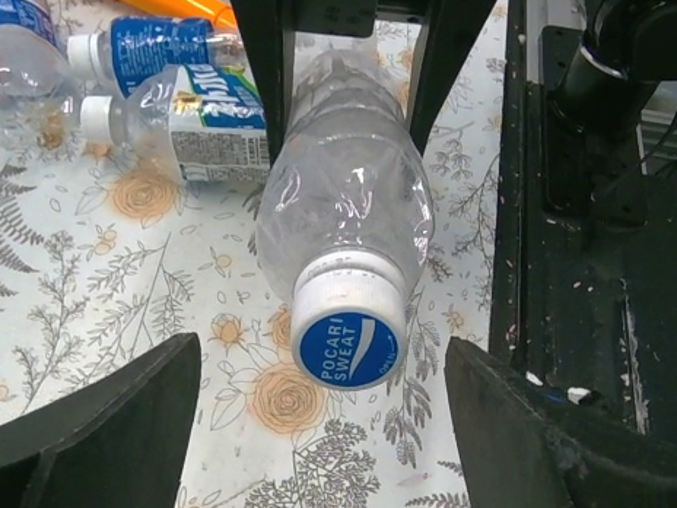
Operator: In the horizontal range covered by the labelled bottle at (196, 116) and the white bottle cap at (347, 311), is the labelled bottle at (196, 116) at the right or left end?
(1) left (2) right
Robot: 1
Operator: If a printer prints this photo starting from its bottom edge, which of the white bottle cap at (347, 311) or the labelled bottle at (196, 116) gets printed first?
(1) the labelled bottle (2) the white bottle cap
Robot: 2
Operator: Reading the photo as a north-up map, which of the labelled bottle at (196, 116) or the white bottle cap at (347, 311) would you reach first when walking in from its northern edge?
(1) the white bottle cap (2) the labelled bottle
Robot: 2
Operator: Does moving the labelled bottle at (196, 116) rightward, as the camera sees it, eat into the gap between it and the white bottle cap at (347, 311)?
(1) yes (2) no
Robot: 1
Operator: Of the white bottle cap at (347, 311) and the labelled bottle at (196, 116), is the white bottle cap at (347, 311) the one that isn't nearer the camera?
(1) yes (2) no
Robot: 2
